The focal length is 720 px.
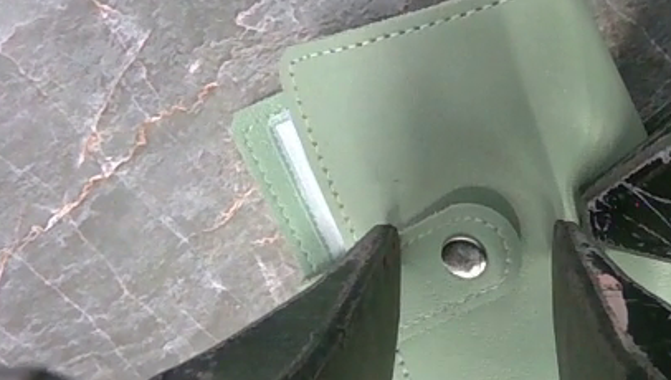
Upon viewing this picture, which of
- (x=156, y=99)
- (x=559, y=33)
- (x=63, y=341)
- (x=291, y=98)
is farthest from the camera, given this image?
(x=63, y=341)

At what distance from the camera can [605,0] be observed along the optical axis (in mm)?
146

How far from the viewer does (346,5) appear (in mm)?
159

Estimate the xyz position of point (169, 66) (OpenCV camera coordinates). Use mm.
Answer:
(-36, -28, 171)

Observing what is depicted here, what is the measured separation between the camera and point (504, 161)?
141 mm

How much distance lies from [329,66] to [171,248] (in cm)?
6.5

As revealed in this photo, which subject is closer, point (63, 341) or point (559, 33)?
point (559, 33)

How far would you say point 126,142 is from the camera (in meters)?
0.178

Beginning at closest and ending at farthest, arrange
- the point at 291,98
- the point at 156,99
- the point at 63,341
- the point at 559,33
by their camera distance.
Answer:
the point at 559,33 < the point at 291,98 < the point at 156,99 < the point at 63,341

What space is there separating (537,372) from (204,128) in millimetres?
94

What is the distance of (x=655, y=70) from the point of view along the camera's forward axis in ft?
0.484

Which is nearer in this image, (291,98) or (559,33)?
(559,33)

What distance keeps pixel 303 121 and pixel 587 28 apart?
0.061 meters

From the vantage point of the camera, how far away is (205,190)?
0.177 m

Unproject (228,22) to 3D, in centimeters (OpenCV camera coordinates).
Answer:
(-2.3, -3.8, 16.5)

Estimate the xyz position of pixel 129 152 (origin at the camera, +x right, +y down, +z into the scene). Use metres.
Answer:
(-0.046, -0.009, 0.178)

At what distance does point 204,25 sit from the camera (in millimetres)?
167

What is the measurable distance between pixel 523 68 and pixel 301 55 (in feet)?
0.147

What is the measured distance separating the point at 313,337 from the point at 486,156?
66 mm

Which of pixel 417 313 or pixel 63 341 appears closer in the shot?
pixel 417 313

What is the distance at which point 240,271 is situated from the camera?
18.0 cm

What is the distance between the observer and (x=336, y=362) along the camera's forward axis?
85 millimetres
